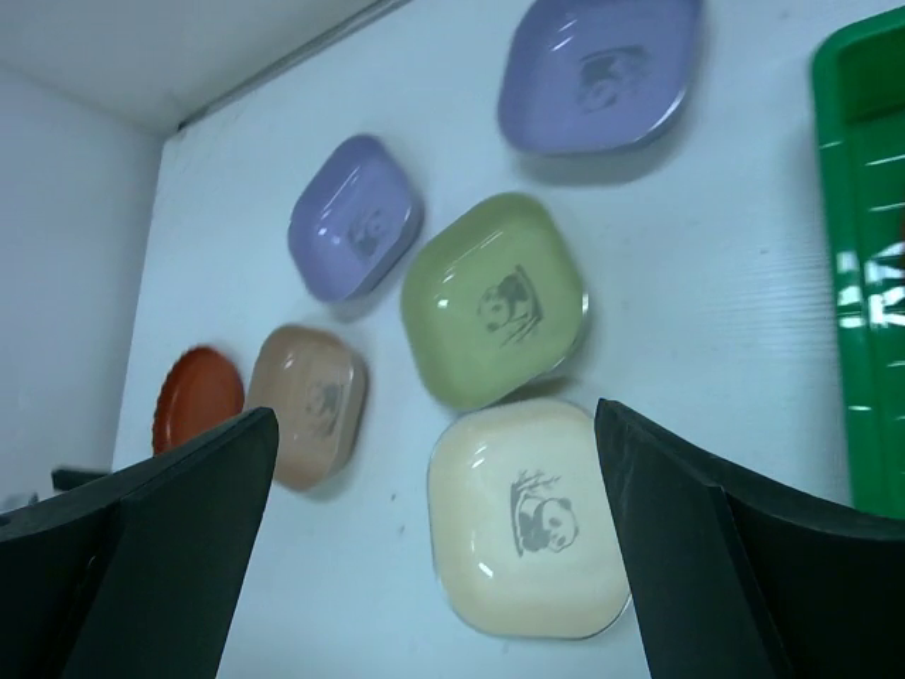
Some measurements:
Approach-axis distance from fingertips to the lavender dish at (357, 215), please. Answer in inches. About 14.4 inches.
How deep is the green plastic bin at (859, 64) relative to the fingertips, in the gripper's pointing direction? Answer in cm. About 19.9 centimetres.
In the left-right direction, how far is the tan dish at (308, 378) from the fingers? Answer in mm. 136 millimetres to the left.
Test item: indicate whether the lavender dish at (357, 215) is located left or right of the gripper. Left.
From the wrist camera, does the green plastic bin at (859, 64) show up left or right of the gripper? Right.
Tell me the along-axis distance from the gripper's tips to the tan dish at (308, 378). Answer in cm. About 24.4 centimetres.
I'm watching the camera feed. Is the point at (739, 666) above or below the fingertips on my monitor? Below.
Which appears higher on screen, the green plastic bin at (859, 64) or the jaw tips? The green plastic bin at (859, 64).
